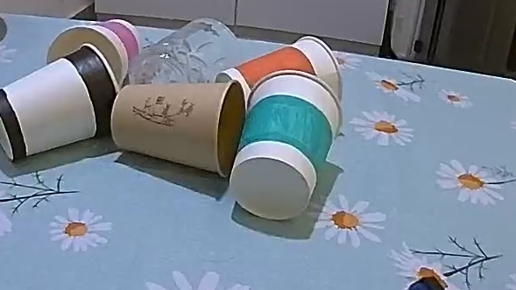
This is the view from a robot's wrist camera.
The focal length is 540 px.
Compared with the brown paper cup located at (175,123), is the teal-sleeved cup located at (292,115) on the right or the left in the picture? right
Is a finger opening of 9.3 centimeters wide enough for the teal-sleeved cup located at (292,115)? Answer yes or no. Yes.
